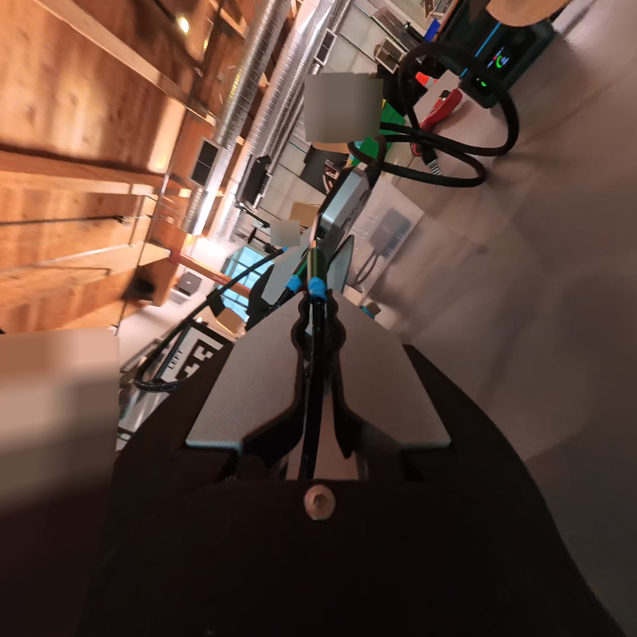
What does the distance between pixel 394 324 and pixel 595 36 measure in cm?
27.0

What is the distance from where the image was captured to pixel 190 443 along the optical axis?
64 millimetres

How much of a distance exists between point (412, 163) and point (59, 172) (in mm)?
3444

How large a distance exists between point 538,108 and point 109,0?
160.70 inches

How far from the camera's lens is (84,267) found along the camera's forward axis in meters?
3.537

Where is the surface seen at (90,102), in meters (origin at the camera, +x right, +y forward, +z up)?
(-2.350, 2.749, 2.220)

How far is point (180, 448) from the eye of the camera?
0.205 feet

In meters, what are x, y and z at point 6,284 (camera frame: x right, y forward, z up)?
(-3.171, 2.713, 0.349)

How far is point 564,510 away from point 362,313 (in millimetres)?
96

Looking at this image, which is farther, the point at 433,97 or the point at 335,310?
the point at 433,97

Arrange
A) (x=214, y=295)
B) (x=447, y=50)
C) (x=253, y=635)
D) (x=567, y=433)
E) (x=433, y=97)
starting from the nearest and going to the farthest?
1. (x=253, y=635)
2. (x=567, y=433)
3. (x=447, y=50)
4. (x=214, y=295)
5. (x=433, y=97)

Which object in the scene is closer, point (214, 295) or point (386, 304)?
point (386, 304)

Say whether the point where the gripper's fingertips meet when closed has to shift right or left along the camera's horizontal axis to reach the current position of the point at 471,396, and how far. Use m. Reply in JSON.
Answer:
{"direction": "right", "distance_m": 0.084}

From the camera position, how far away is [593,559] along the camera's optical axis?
7.9cm

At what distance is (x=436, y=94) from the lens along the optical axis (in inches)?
28.13

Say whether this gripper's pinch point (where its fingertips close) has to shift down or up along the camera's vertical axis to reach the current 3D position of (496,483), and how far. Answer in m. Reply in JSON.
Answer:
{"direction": "down", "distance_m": 0.049}

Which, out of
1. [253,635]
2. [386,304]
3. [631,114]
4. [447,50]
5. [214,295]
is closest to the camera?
[253,635]

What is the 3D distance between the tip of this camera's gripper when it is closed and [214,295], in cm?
27.8

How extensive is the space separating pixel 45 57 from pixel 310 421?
380.1 centimetres

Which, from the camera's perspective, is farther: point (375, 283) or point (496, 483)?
point (375, 283)

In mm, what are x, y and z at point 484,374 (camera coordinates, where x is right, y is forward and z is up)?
(90, 146, -31)

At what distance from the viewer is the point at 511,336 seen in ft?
0.467

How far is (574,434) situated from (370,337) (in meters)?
0.082

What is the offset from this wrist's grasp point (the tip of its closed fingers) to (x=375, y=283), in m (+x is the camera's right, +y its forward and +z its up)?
(0.084, 0.240, 0.037)

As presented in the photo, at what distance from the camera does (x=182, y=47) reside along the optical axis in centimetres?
347.9

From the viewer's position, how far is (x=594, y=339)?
4.22 inches

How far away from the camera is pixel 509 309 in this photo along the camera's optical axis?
15.2 centimetres
